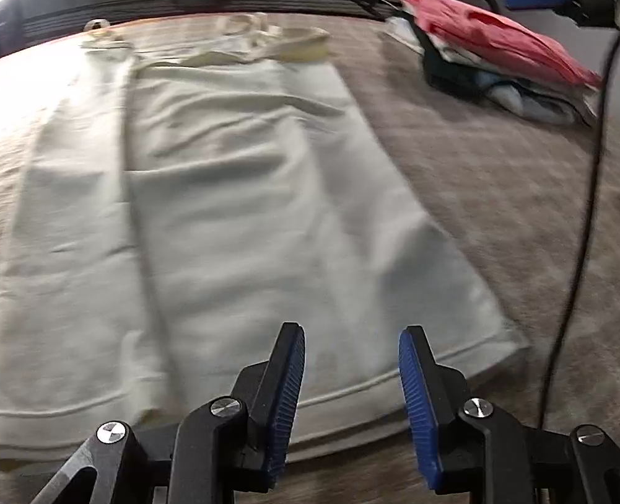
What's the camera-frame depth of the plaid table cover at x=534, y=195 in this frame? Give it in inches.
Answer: 11.3in.
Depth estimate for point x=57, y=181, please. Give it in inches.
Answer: 9.1in.
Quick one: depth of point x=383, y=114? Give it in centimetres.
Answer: 33.3cm.
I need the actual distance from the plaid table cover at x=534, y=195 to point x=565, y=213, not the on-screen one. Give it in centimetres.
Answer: 3.3cm.
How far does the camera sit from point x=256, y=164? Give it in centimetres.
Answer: 26.0cm.
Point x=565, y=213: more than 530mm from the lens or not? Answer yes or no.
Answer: No.
